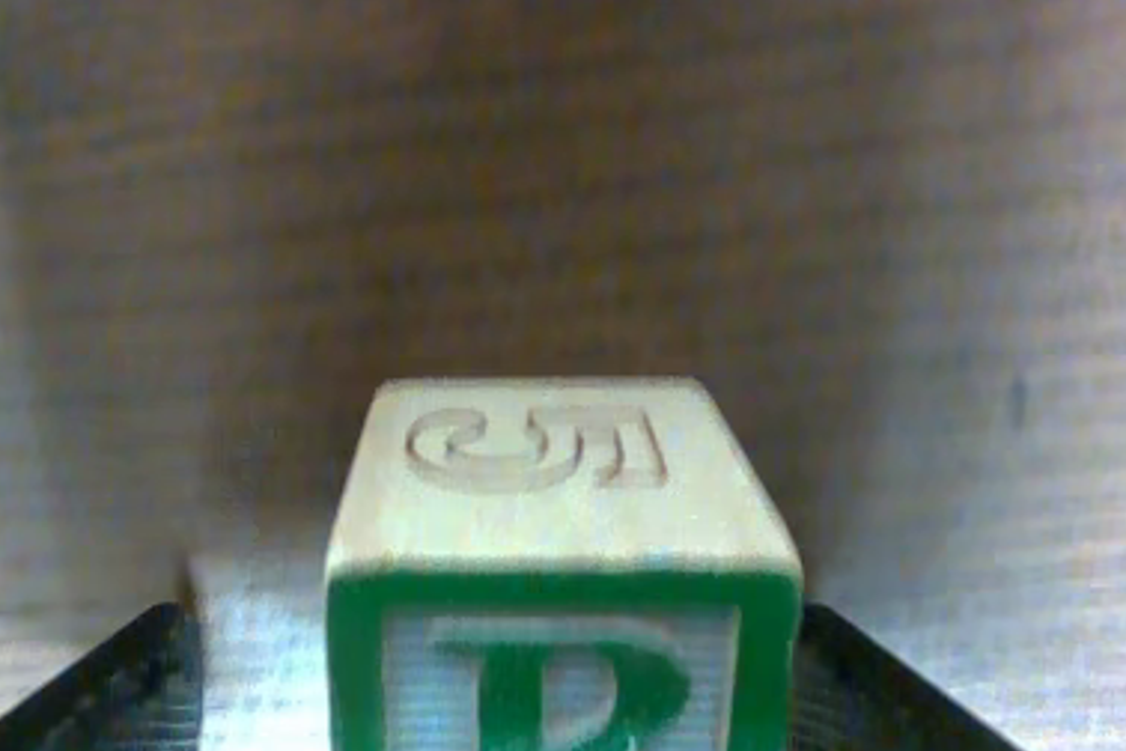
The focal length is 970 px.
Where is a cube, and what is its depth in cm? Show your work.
Location: (567, 567)
Edges: (329, 616), (796, 616)
Size in pixels = 796 - 329 = 467 px
Physical size ~ 3.0 cm
Distance = focal length * physical size / size in pixels = 970 * 3.0 / 467 = 6.2 cm
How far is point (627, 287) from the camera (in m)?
0.085
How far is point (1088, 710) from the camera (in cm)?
9.9
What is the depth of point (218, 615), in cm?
9.5
